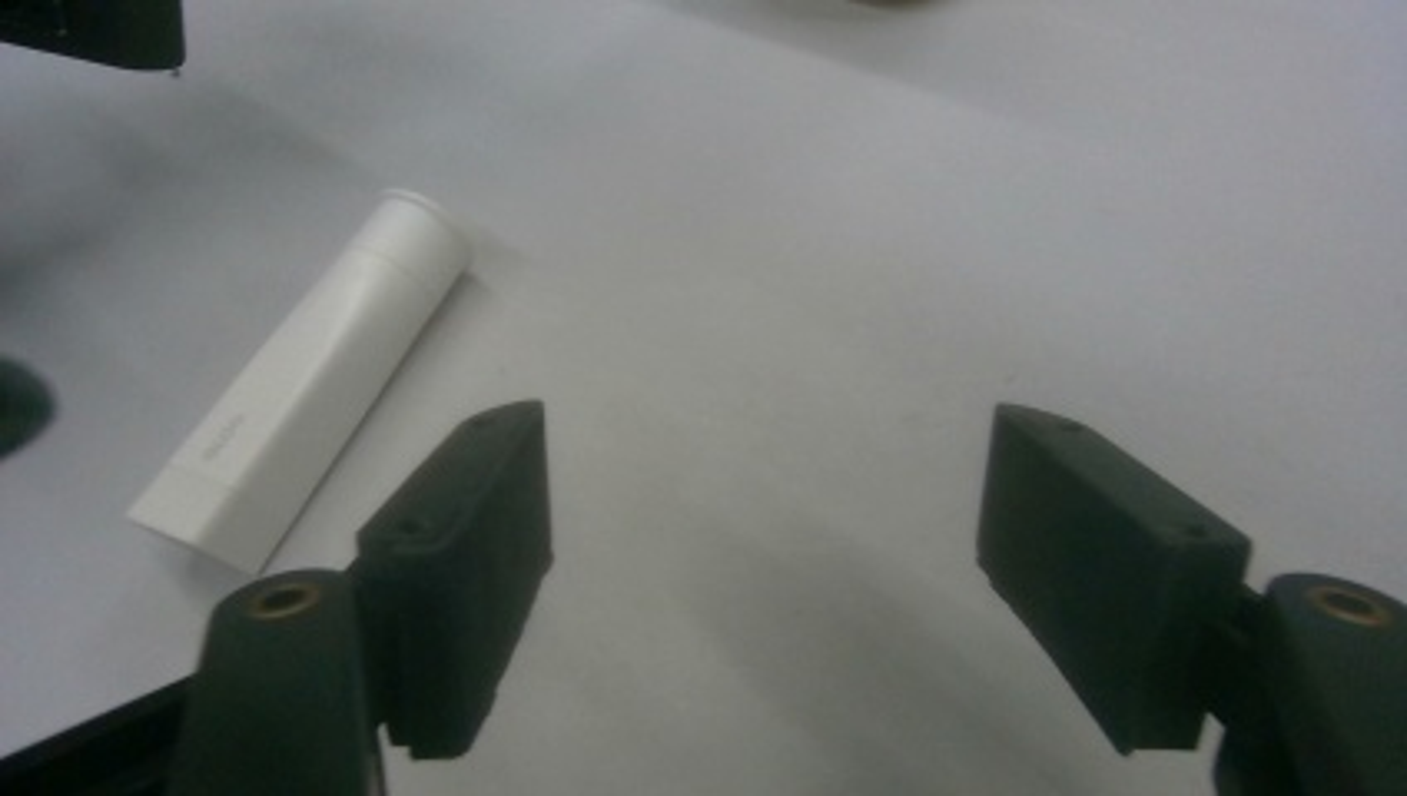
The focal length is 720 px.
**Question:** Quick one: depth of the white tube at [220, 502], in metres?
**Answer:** Around 0.134 m

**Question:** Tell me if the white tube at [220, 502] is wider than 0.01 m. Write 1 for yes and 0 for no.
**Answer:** 1

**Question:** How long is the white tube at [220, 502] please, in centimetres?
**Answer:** Around 8.6 cm

